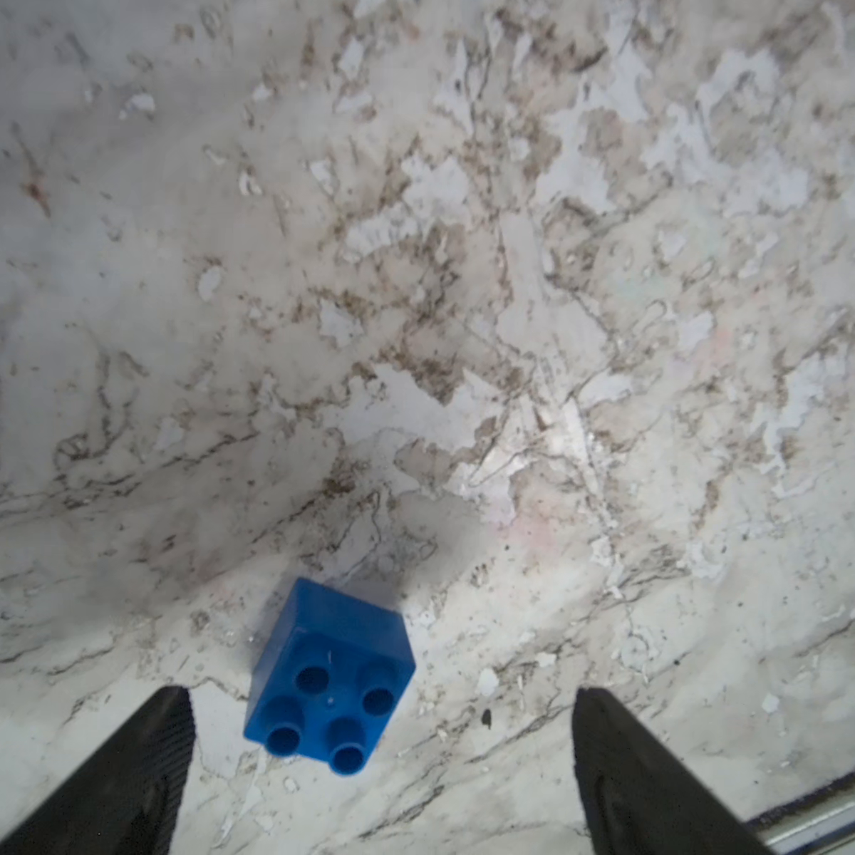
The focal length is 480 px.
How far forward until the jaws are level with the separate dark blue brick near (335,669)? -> 1.2 cm
